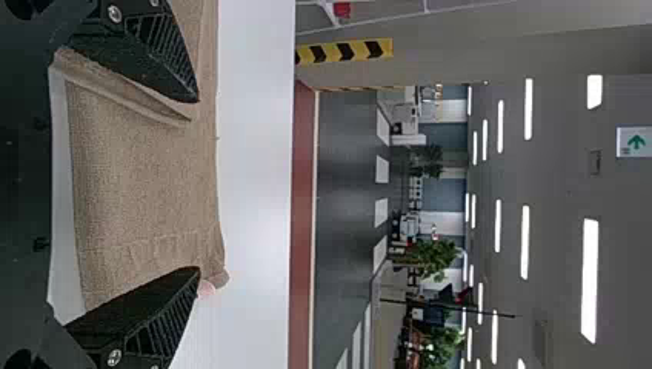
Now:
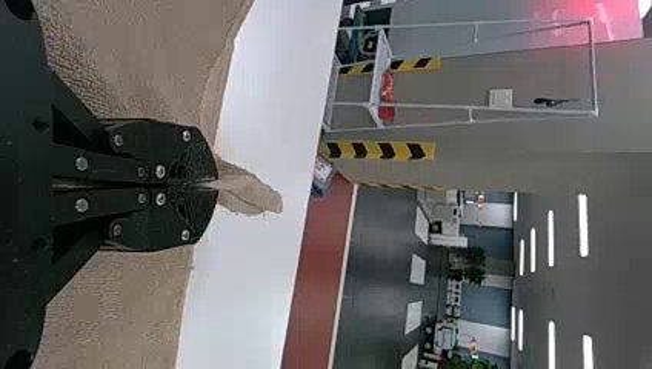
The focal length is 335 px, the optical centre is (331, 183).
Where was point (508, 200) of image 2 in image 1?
[463, 95]
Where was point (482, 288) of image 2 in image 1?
[440, 180]
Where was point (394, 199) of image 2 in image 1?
[355, 103]
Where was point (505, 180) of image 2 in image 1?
[458, 71]
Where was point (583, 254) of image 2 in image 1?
[527, 137]
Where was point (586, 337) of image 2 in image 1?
[525, 207]
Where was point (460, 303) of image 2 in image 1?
[421, 196]
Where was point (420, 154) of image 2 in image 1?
[378, 52]
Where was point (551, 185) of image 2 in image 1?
[500, 72]
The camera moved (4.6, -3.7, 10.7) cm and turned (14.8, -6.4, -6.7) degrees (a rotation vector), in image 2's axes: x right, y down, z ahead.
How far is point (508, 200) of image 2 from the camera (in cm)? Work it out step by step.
In image 1: (463, 95)
Lens distortion: small
Corrected for the turn = (463, 95) rotated by (-14.8, 6.4, 6.7) degrees = (509, 200)
Shift in x = 509 − 508 = 1 px, too small to triangulate
Depth by eye ≈ 1184.6 cm
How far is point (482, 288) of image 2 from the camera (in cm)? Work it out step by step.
In image 1: (440, 180)
Lens distortion: small
Corrected for the turn = (440, 180) rotated by (-14.8, 6.4, 6.7) degrees = (483, 287)
Shift in x = 483 − 482 = 1 px, too small to triangulate
Depth by eye ≈ 1223.2 cm
